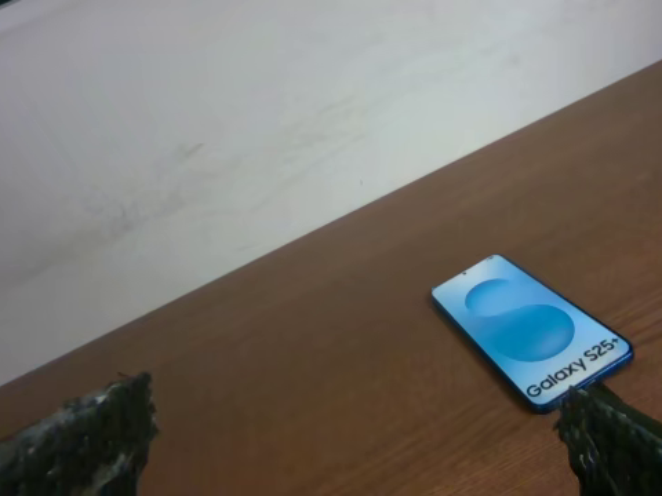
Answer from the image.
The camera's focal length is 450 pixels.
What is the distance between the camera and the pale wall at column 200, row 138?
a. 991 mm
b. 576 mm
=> b.
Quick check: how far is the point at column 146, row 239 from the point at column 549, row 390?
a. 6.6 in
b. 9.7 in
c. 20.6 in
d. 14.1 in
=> c.
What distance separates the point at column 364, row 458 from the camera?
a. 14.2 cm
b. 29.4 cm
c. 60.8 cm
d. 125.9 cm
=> b.
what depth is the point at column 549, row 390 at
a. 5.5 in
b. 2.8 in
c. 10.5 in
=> c.
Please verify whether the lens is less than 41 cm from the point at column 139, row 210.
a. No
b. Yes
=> a.
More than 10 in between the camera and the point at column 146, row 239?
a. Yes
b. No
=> a.
